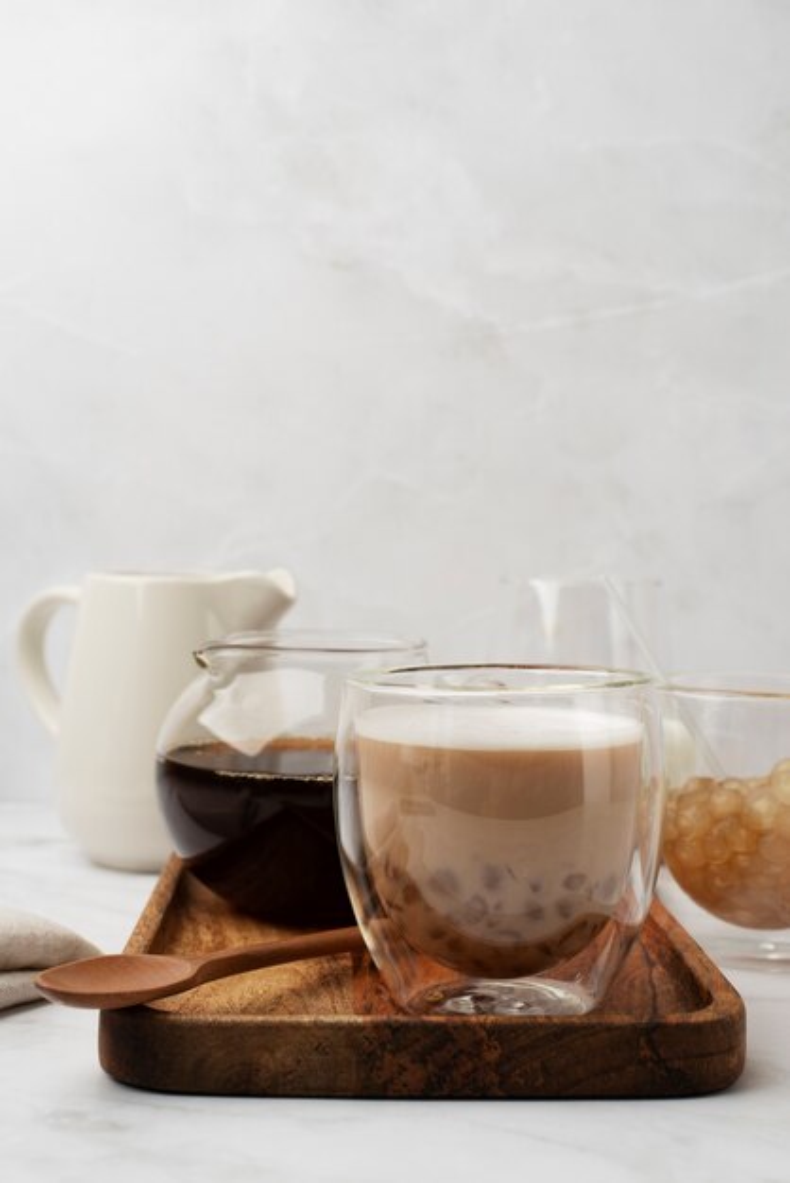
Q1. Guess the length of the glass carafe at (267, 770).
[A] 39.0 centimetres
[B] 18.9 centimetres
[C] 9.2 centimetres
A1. [C] 9.2 centimetres

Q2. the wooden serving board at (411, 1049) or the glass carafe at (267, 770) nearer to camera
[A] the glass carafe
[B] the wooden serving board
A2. [B] the wooden serving board

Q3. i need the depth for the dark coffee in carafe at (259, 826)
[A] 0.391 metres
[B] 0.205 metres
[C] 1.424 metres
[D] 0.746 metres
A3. [D] 0.746 metres

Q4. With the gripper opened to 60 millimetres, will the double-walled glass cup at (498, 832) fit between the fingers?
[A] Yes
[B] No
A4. [B] No

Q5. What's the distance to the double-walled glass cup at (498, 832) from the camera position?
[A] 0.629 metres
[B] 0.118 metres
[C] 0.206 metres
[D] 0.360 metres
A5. [A] 0.629 metres

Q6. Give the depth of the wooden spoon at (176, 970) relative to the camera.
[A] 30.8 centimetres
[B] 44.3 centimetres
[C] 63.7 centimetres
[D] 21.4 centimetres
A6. [C] 63.7 centimetres

